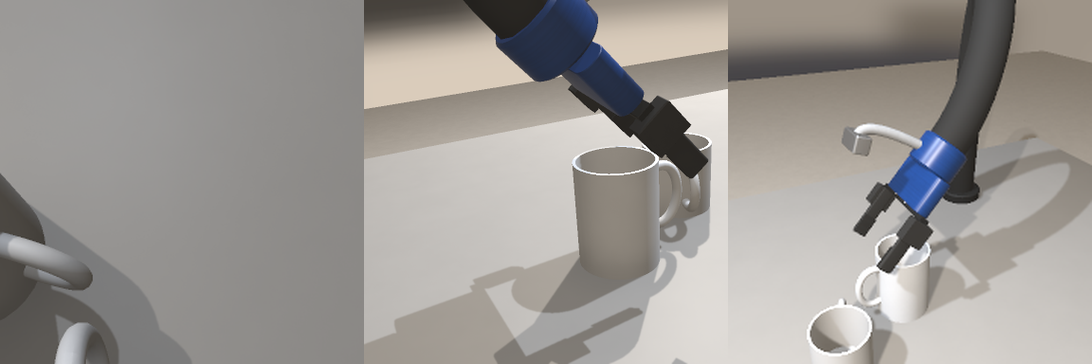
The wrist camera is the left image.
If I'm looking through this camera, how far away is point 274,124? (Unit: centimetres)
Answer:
29.0
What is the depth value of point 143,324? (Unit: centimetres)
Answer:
25.1
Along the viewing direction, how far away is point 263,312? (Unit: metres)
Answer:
0.252
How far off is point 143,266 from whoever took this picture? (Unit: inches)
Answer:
10.3
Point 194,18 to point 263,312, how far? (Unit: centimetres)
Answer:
17.8
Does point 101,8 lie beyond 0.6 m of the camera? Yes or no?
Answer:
no
